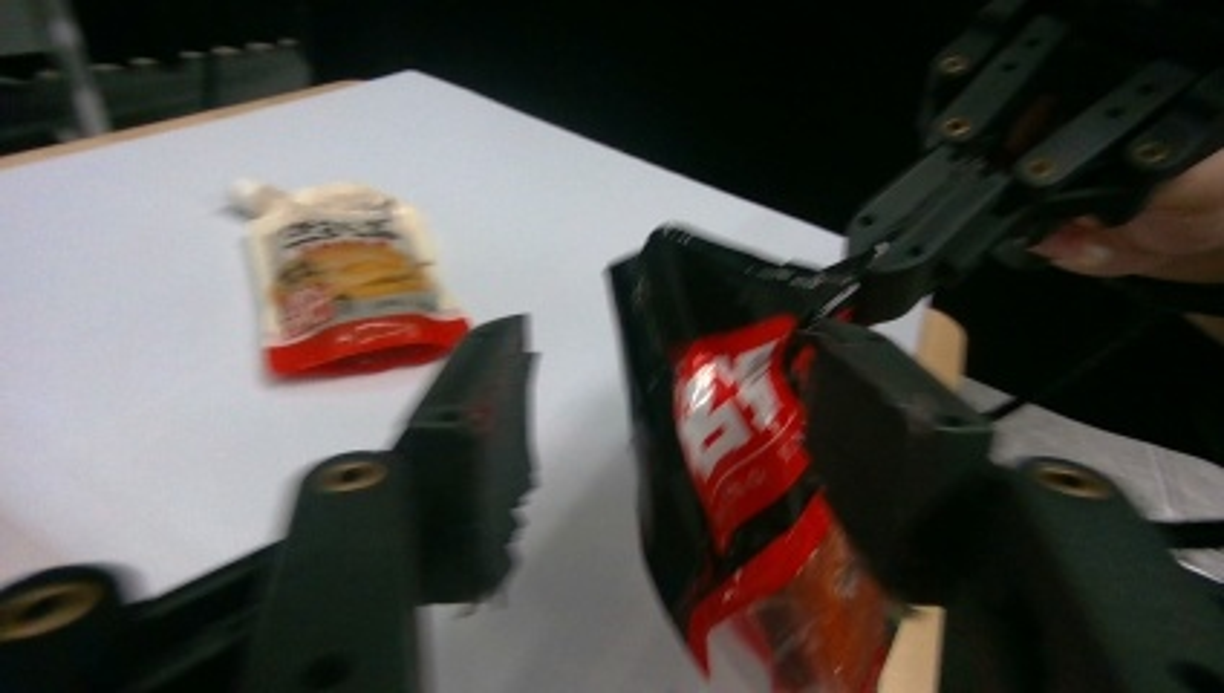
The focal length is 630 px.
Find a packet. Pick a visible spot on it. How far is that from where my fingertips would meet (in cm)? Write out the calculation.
Where the fingertips would meet: at (665, 389), depth ≈ 11.4 cm
Packet: at (359, 313), depth ≈ 29.1 cm
Forward = object depth - fingertip depth = 29.1 - 11.4 = 17.7 cm
Right of the fingertips ≈ -12.7 cm
Down from the fingertips ≈ -2.4 cm
Total distance = sqrt(forward^2 + right^2 + down^2) = sqrt(17.7^2 + (-12.7)^2 + (-2.4)^2) = 21.9 cm
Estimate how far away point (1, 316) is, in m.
0.273
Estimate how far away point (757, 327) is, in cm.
12.7
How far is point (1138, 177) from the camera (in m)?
0.138
